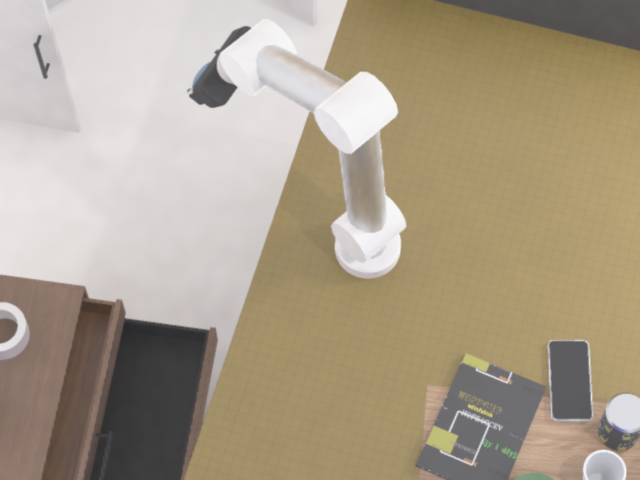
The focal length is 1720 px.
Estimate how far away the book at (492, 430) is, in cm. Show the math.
Real size ≈ 15.8 cm
Edge pixels: (440, 409), (522, 443)
Size in the image = √((522 - 440)² + (443 - 409)²) = 89 px
Depth = focal length × real size / size in the image = 1720 × 15.8 / 89 = 305.3 cm
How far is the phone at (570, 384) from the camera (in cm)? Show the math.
Real size ≈ 15.3 cm
Edge pixels: (568, 340), (572, 421)
Size in the image = √((572 - 568)² + (421 - 340)²) = 81 px
Depth = focal length × real size / size in the image = 1720 × 15.3 / 81 = 324.9 cm
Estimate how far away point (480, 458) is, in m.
3.047
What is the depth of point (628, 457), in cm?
305.8
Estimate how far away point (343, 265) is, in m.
3.200
